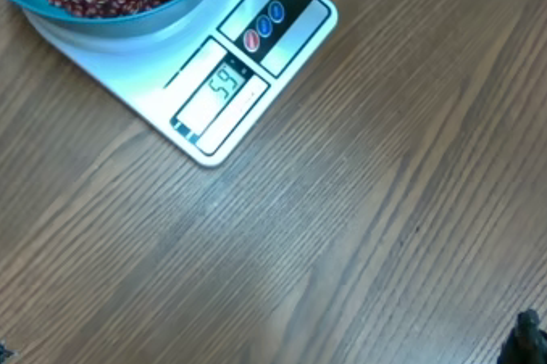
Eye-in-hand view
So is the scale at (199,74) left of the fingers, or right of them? left
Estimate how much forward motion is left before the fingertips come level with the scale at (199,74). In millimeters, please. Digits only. 281
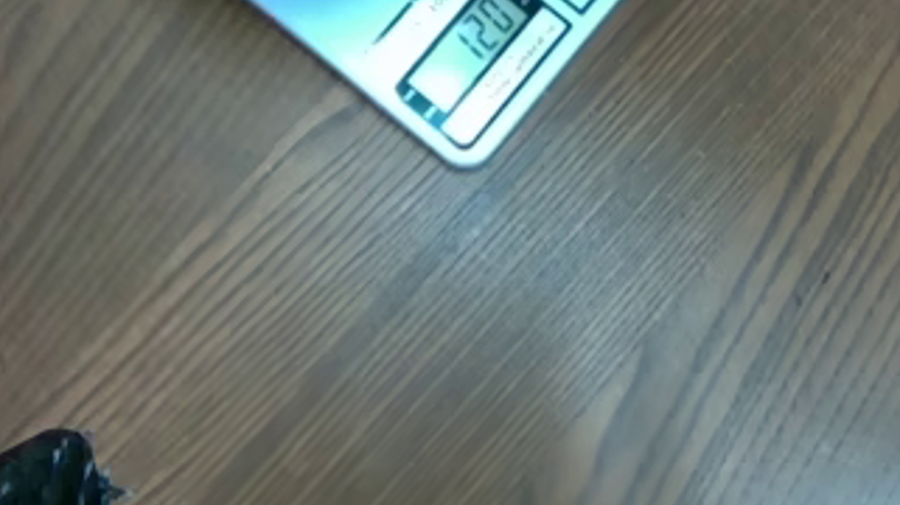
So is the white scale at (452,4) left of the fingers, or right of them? left
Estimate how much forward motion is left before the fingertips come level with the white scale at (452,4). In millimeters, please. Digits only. 282
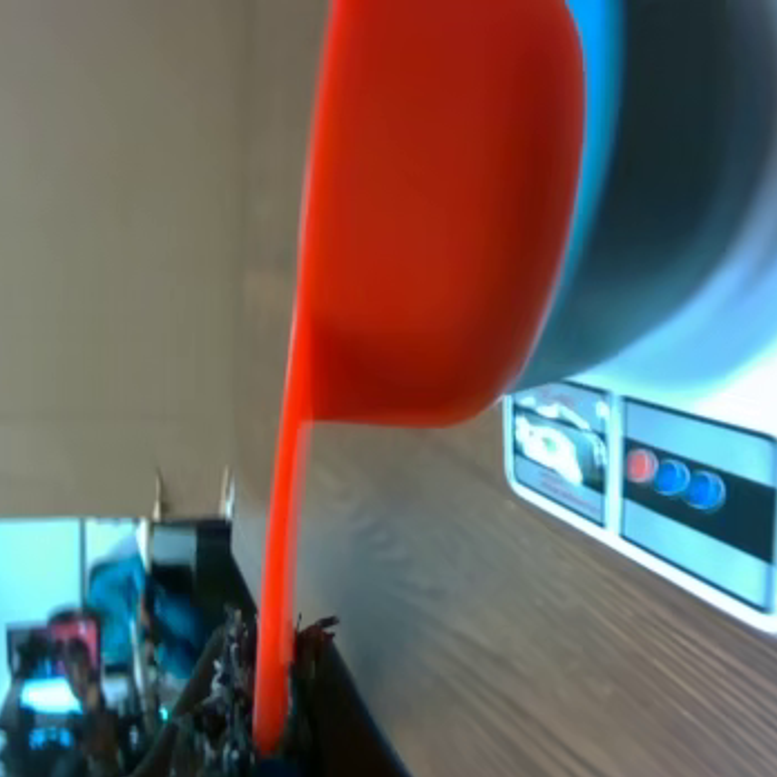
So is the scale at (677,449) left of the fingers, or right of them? right
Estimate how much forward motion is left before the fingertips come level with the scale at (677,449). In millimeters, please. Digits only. 140
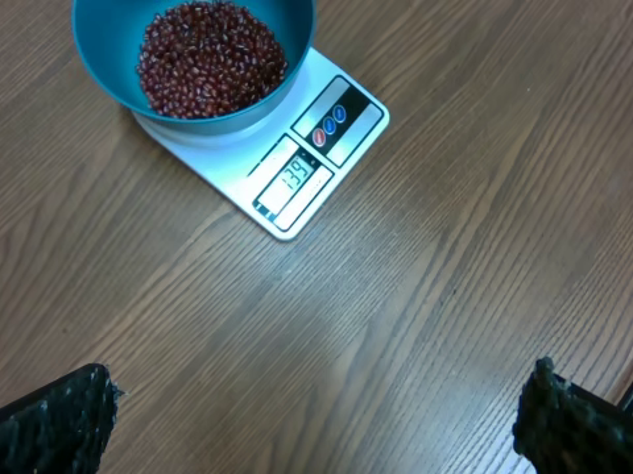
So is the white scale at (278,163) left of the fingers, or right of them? left
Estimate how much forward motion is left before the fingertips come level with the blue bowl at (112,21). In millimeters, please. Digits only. 286
